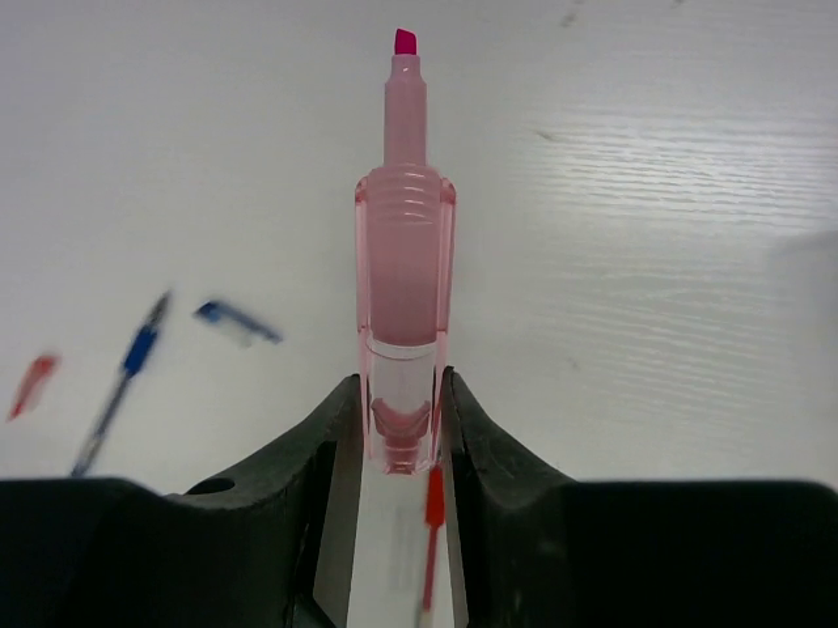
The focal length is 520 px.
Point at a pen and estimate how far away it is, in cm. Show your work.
Pixel: (406, 203)
Edges: (356, 251), (452, 251)
Size in the image = 452 - 356 = 96 px
Physical size ≈ 2.6 cm
Distance from the camera = focal length · physical size / size in the image = 520 · 2.6 / 96 = 14.1 cm
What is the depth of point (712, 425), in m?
0.234
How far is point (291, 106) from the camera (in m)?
0.266
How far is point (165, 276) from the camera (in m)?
0.290
